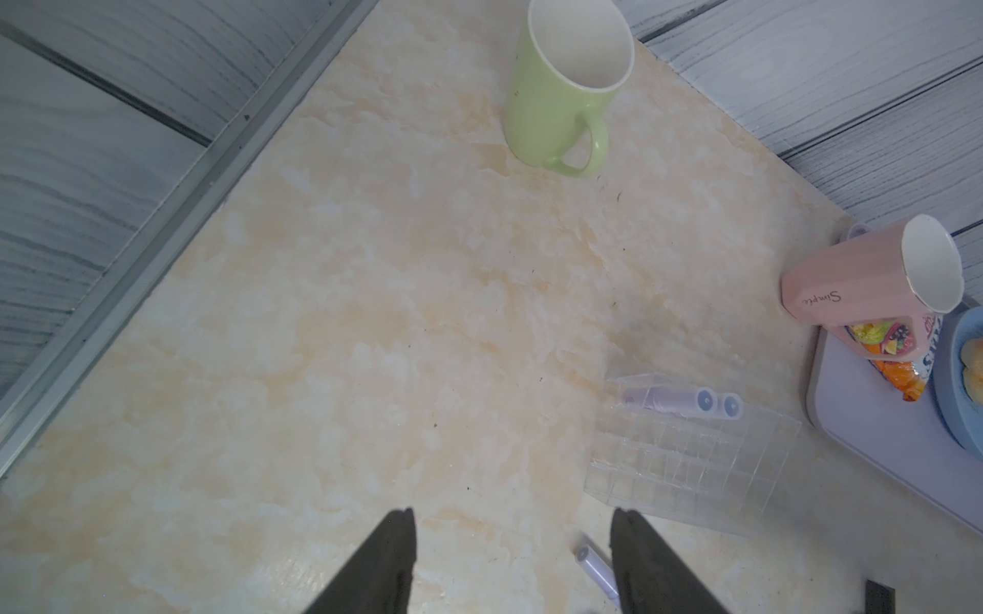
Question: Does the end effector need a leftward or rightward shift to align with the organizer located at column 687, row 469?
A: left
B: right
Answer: B

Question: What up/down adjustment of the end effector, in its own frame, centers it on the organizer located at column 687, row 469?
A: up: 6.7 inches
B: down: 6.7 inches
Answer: B

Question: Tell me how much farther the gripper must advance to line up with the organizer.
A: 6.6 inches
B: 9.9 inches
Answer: A

